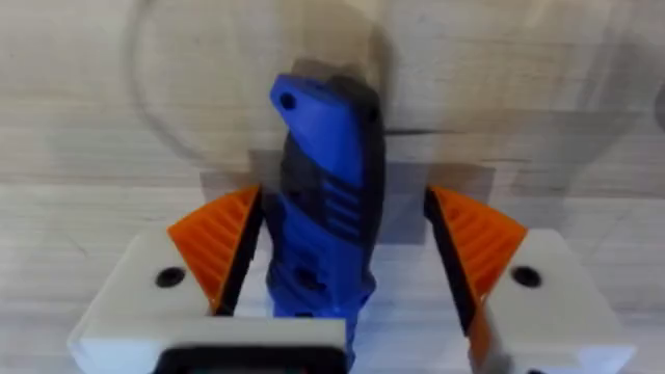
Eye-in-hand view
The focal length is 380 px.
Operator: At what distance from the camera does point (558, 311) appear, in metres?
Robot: It's 0.099 m away.
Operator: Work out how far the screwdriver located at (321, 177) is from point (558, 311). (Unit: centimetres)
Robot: Close to 9.5 cm.
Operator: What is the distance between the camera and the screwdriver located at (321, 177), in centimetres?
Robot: I'd estimate 15.9 cm.
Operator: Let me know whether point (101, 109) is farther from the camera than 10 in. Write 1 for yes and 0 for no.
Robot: 0
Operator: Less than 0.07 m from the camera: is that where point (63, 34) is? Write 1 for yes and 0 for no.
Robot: 0
